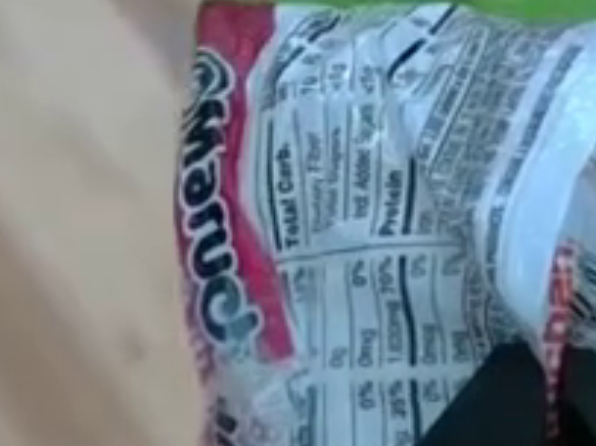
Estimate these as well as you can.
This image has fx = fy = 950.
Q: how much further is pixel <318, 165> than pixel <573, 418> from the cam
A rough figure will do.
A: approximately 42 mm
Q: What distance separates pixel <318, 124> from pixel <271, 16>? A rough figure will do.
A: approximately 19 mm
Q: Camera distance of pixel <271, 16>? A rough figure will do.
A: approximately 136 mm
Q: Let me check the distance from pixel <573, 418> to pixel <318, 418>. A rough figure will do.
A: approximately 41 mm
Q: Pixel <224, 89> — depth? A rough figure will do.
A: approximately 136 mm
